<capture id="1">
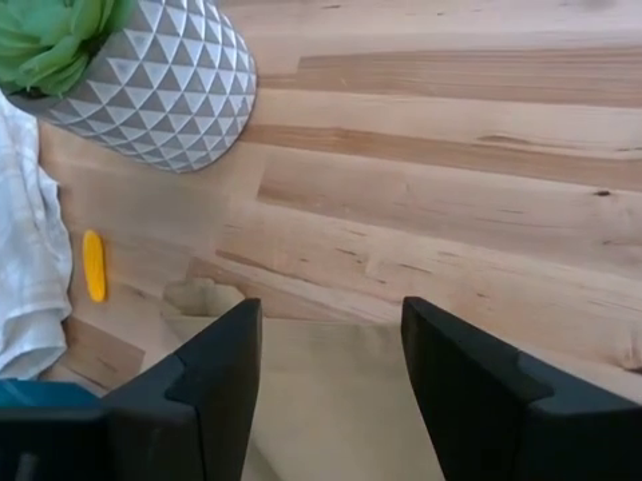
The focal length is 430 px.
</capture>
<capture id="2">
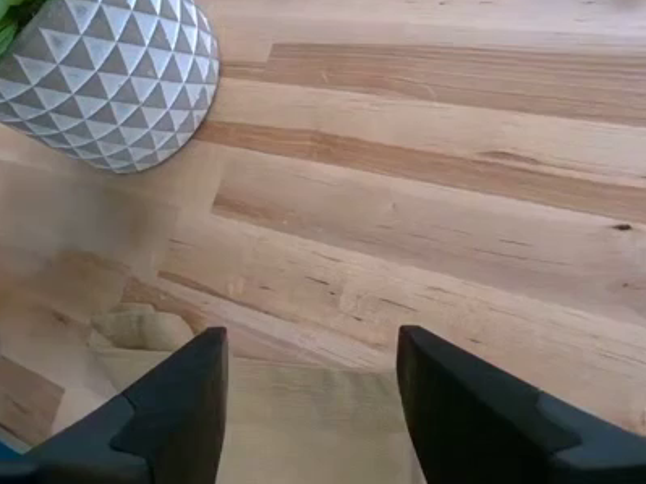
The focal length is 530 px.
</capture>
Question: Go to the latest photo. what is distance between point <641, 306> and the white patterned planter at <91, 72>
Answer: Straight line: 273 mm.

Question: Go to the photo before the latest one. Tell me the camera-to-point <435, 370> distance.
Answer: 87 mm, roughly.

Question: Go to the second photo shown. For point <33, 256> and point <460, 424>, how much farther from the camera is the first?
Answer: 273 mm, approximately.

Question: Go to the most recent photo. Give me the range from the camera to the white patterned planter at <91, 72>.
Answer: Depth: 247 mm.

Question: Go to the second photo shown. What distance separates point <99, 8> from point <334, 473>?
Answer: Approximately 246 mm.

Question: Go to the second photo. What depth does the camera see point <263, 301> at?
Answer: Depth: 291 mm.

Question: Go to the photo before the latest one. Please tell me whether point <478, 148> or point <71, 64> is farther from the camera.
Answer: Point <478, 148>, it's more distant.

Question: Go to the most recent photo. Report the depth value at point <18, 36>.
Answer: 215 mm.

